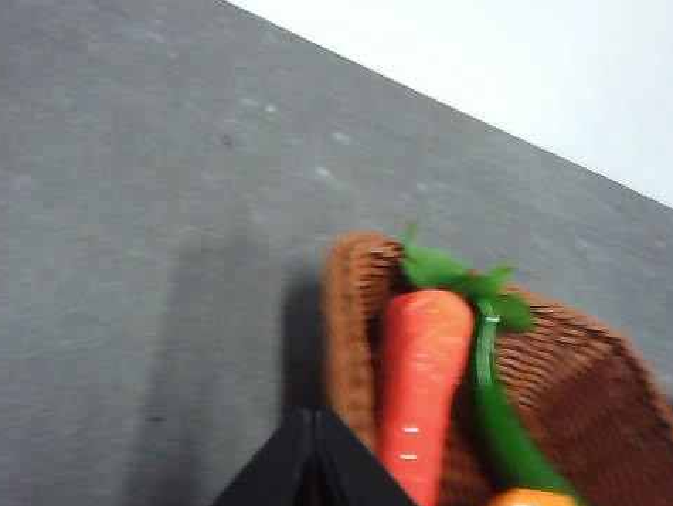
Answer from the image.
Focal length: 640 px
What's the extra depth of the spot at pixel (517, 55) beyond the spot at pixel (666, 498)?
43.0 cm
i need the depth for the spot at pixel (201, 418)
28.0 cm
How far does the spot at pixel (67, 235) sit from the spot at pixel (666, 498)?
32.1 cm
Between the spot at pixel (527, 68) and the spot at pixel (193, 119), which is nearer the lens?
The spot at pixel (193, 119)
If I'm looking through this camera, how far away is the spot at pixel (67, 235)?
32.6 cm
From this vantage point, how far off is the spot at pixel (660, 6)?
70.9 cm
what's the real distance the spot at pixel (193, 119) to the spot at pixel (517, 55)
42.6 cm
